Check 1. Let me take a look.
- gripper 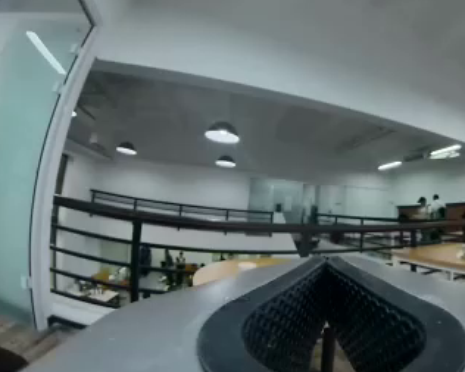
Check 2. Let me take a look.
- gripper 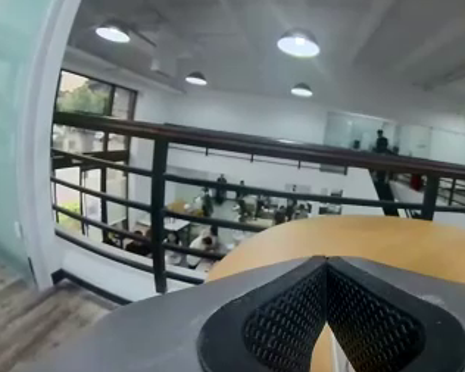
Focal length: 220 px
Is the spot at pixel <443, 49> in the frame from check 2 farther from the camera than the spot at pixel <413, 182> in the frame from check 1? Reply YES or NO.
NO
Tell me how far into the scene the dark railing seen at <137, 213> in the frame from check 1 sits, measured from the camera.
5.8 feet
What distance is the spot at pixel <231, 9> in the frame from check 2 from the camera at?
11.4 feet
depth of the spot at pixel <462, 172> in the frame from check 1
12.7 feet
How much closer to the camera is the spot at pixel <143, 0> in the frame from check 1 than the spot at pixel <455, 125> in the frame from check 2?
6.4 feet
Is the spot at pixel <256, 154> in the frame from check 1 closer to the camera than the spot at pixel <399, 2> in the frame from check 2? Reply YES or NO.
NO
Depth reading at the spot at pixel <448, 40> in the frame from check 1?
5.6 feet
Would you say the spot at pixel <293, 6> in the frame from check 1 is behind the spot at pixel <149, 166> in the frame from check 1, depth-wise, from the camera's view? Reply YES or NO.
NO
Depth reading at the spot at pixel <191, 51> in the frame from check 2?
15.0 feet
